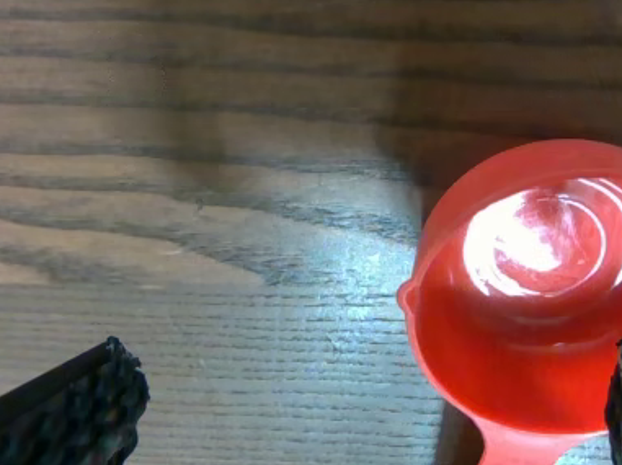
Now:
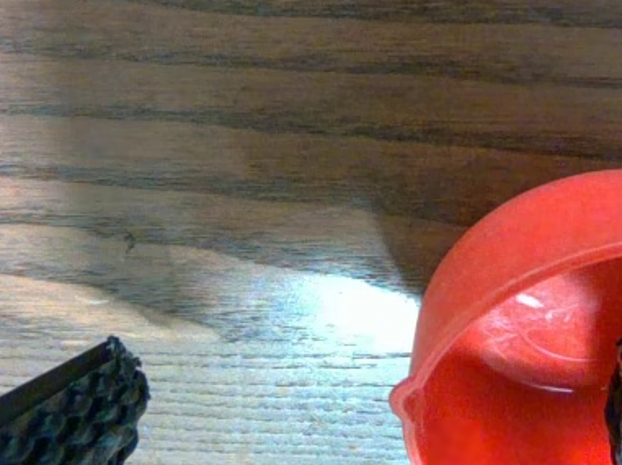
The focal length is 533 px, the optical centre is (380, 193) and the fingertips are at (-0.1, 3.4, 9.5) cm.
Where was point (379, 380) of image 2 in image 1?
[388, 316]
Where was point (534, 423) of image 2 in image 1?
[511, 345]
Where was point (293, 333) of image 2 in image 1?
[322, 277]
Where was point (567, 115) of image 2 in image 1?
[525, 107]
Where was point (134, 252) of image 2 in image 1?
[202, 212]
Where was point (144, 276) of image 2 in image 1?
[208, 232]
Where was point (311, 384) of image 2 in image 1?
[334, 319]
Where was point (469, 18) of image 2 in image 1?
[454, 39]
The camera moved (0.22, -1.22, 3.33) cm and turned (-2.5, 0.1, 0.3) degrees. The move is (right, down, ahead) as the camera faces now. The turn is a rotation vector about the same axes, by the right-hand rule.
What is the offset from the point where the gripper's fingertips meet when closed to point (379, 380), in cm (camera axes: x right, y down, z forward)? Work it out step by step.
Match in image 1: (388, 316)
Lens distortion: small
Without the rotation = (388, 316) rotated by (2.5, -0.1, -0.3) degrees = (388, 292)
Parallax in y = 292 - 380 = -88 px
Pixels from centre = 292 - 193 = 99 px
Depth = (focal length * move down - pixels from centre * move ahead) / parallax = (533 * (-1.22) - 99 * 3.33) / (-88) = (-650.26 - 329.67) / (-88) = -979.93 / (-88) = 11.1 cm
Right of the camera = (x - centre x) * depth / focal length = (379 - 380) * 11.1 / 533 = 0.0 cm
Down from the camera = (y - centre y) * depth / focal length = (380 - 193) * 11.1 / 533 = 3.9 cm
From the fingertips = (right, down, depth) - fingertips = (0.0, 3.9, 11.1) - (-0.1, 3.4, 9.5) = (0.1, 0.5, 1.6) cm
Between the fingers? maybe
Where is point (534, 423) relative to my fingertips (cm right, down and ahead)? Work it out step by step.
Match in image 1: (511, 345)
Lens distortion: small
Without the rotation = (511, 345) rotated by (2.5, -0.1, -0.3) degrees = (509, 319)
Parallax in y = 319 - 423 = -104 px
Pixels from centre = 319 - 193 = 126 px
Depth = (focal length * move down - pixels from centre * move ahead) / parallax = (533 * (-1.22) - 126 * 3.33) / (-104) = (-650.26 - 419.58) / (-104) = -1069.84 / (-104) = 10.3 cm
Right of the camera = (x - centre x) * depth / focal length = (534 - 380) * 10.3 / 533 = 3.0 cm
Down from the camera = (y - centre y) * depth / focal length = (423 - 193) * 10.3 / 533 = 4.4 cm
From the fingertips = (right, down, depth) - fingertips = (3.0, 4.4, 10.3) - (-0.1, 3.4, 9.5) = (3.1, 1.0, 0.8) cm
Between the fingers? maybe
